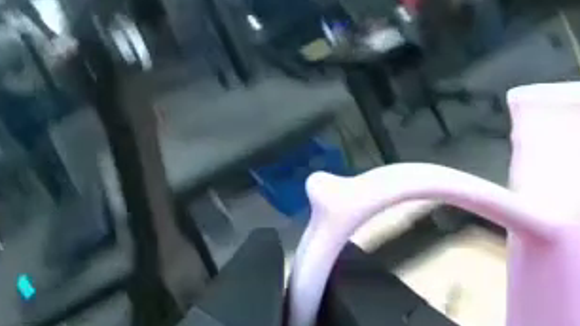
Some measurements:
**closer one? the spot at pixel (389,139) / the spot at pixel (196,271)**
The spot at pixel (196,271)

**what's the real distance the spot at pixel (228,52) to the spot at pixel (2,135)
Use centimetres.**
130 cm

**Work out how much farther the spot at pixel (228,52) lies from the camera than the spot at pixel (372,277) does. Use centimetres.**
281 cm

